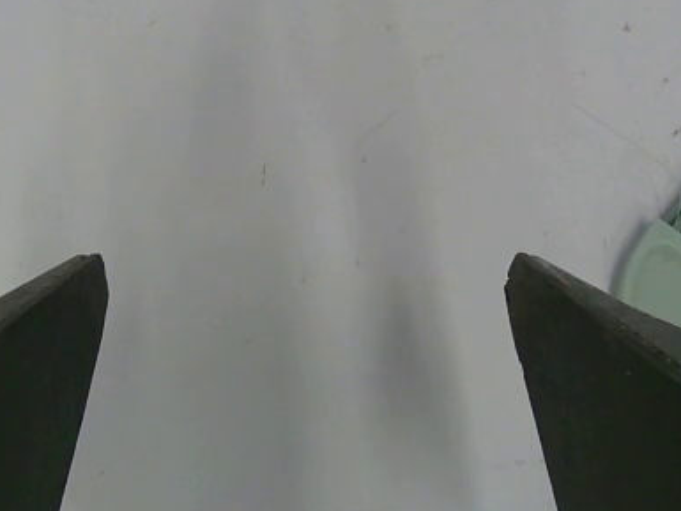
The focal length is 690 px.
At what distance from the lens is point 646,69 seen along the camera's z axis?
0.275 metres

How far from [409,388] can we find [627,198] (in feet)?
0.352

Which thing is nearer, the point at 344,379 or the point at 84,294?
the point at 84,294

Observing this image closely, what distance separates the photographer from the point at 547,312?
128 millimetres

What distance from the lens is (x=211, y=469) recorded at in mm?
239

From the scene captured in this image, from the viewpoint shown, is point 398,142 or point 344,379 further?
point 398,142

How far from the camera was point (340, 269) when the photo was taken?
0.256 metres

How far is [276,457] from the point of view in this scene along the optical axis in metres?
0.239

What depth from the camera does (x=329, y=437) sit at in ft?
0.789

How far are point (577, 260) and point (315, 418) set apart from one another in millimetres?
109

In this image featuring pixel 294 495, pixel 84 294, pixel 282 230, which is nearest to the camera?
pixel 84 294

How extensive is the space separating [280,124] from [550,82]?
110mm

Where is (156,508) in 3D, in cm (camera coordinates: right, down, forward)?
(-6.2, 8.4, 23.6)

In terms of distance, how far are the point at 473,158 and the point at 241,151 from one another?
90 mm

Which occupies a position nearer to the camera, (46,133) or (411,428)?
(411,428)

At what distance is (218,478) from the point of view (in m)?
0.238

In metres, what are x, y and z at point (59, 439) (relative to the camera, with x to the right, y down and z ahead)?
(-0.051, 0.033, 0.126)

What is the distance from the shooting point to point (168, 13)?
0.957ft

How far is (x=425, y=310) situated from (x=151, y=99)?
140 mm

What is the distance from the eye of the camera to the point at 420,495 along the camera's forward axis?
234mm

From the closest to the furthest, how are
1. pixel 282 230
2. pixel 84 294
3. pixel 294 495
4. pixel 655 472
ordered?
1. pixel 655 472
2. pixel 84 294
3. pixel 294 495
4. pixel 282 230

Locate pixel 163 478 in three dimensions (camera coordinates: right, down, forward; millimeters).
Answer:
(-60, 75, 239)

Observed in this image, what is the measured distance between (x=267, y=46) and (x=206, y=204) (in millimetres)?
74
